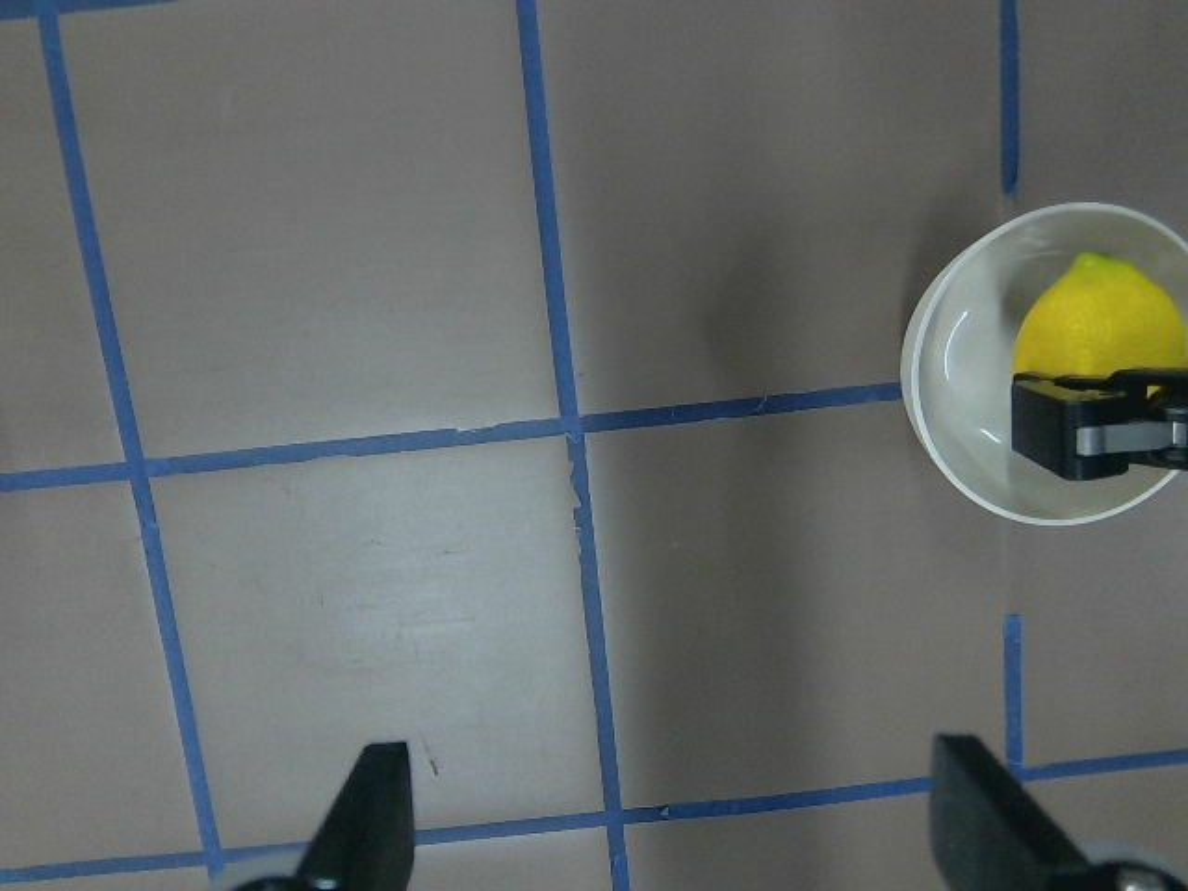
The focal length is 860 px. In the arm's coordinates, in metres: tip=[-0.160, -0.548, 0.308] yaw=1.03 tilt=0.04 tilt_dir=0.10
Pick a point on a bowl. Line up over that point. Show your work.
Bowl: at (962, 329)
Going straight down, the gripper lands at: (611, 469)
Offset right in the image ≈ 0.189 m
Offset up in the image ≈ 0.072 m
Image right, in the arm's axes = (cos(yaw), sin(yaw)) = (cos(1.03), sin(1.03)) = (0.515, 0.857)
Image up, in the arm's axes = (-sin(yaw), cos(yaw)) = (-0.857, 0.515)
Move = offset right · image right + offset up · image up = 0.189 · (0.515, 0.857) + 0.072 · (-0.857, 0.515) = (0.036, 0.199) m
Goal = tip + move = (-0.160, -0.548) + (0.036, 0.199) = (-0.124, -0.349) m
Length of the move = √(0.036² + 0.199²) = 0.202 m
Already lined up (within 0.02 m)? 0.202 ≥ 0.02, so no
